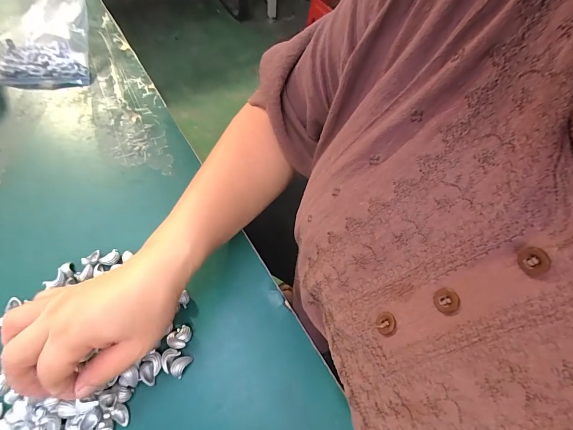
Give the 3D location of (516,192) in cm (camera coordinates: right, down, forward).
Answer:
(10.6, -1.0, 14.3)

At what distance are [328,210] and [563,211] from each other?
122 millimetres

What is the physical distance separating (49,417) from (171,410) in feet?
0.297

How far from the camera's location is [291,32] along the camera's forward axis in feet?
7.706

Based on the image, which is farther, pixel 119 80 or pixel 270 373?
pixel 119 80

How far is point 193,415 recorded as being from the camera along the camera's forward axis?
258 millimetres

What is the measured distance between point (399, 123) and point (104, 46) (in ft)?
1.693

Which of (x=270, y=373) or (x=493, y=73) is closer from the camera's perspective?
(x=493, y=73)

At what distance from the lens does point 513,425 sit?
133 millimetres

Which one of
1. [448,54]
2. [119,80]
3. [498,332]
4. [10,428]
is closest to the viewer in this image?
[498,332]

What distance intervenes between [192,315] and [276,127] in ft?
0.641

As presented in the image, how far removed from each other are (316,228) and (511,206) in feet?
0.389

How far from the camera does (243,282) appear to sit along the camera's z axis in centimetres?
31.5

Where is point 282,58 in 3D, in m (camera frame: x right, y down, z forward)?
(-0.004, -0.138, 0.275)

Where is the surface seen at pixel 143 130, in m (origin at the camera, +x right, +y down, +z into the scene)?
(-0.190, -0.111, 0.409)

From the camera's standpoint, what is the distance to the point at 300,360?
29.0cm

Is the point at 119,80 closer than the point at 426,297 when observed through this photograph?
No

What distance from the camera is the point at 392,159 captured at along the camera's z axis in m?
0.189

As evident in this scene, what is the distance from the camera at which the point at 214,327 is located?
29.3 cm

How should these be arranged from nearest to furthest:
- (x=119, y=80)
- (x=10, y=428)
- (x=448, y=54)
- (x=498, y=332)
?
(x=498, y=332), (x=448, y=54), (x=10, y=428), (x=119, y=80)

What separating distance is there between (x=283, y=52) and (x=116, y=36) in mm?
381

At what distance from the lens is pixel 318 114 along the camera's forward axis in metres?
0.265

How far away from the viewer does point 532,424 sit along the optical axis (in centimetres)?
12.9
